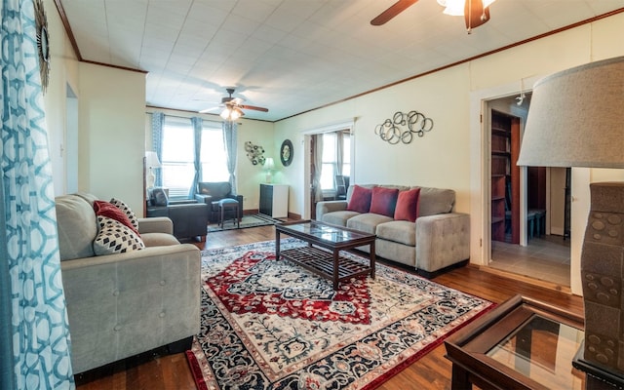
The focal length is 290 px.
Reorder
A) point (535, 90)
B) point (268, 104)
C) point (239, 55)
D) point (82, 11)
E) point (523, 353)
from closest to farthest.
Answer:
1. point (535, 90)
2. point (523, 353)
3. point (82, 11)
4. point (239, 55)
5. point (268, 104)

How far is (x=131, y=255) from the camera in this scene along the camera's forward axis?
1617 millimetres

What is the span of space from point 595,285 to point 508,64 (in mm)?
3144

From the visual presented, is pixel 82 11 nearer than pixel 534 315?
No

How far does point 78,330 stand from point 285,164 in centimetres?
608

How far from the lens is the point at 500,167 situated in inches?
191

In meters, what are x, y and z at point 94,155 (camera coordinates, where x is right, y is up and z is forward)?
(-2.87, 0.52, 3.78)

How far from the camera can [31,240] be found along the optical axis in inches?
37.8

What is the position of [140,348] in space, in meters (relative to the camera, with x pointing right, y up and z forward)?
(-0.97, -0.87, 1.63)

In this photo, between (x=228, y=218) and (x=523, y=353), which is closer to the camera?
(x=523, y=353)

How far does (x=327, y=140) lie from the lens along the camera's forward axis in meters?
7.38

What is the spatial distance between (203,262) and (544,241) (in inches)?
205

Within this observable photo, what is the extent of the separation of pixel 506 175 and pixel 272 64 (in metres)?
4.35

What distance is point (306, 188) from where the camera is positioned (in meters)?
6.65

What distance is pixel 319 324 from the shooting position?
2102mm

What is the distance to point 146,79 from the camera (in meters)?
4.34

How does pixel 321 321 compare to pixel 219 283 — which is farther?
pixel 219 283

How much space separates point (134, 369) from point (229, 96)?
424 centimetres

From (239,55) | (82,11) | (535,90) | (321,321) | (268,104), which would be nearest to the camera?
(535,90)

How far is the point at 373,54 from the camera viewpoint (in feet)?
10.8

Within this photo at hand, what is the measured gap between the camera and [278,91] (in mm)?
4844

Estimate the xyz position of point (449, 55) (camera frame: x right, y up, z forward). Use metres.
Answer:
(1.60, 1.62, 3.32)

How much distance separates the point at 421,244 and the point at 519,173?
8.38 ft
